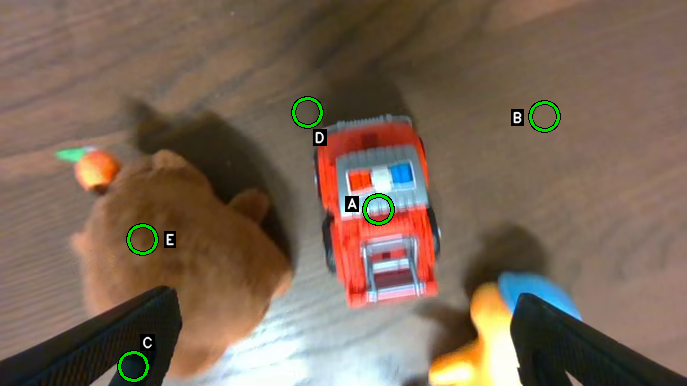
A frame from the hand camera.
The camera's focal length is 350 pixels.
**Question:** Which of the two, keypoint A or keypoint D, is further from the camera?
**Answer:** Keypoint D.

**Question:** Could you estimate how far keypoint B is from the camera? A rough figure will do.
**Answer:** 22cm.

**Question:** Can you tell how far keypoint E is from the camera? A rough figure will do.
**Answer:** 15cm.

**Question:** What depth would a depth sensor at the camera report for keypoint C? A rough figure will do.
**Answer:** 8cm.

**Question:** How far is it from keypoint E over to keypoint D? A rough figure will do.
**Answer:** 12cm.

